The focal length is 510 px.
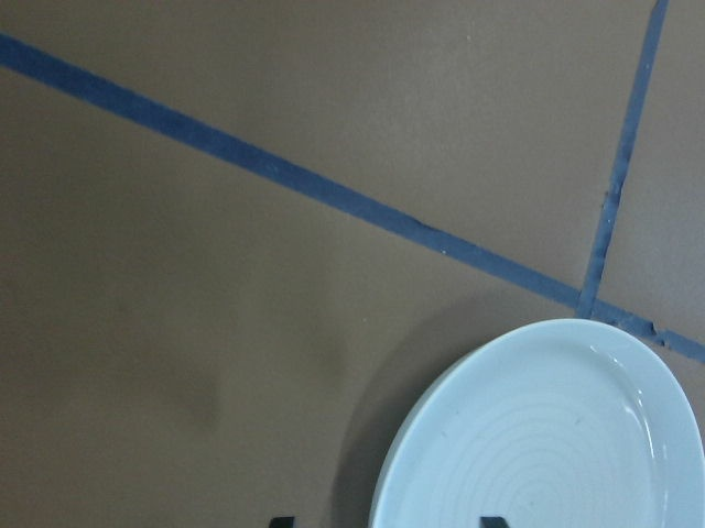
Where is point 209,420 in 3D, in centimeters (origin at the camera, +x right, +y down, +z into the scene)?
(-5.1, 5.5, 18.4)

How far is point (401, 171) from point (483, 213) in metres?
0.043

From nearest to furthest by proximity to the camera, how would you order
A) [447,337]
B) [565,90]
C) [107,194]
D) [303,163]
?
[107,194]
[303,163]
[447,337]
[565,90]

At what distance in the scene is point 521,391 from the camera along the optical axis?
0.228 m

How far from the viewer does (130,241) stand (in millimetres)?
174

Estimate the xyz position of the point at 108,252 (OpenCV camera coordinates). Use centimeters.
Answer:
(-8.2, -0.5, 17.2)

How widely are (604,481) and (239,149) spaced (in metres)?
0.228

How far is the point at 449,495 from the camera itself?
0.711 ft

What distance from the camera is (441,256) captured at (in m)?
0.218

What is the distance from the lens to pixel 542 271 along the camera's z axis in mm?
237

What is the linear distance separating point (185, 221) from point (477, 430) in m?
0.148

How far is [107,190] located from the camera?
0.171 metres

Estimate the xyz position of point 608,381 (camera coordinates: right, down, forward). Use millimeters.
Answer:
(123, 55, 246)

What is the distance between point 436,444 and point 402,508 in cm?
2.9

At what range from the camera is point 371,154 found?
8.10 inches

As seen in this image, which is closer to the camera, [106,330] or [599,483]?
[106,330]

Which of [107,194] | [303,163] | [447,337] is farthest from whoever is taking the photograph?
[447,337]

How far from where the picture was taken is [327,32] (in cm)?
19.9

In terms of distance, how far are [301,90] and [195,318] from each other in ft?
0.308

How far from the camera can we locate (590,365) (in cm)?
24.1

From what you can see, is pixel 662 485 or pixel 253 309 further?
pixel 662 485

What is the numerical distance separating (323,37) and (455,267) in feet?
0.352

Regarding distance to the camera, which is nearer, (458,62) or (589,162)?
(458,62)
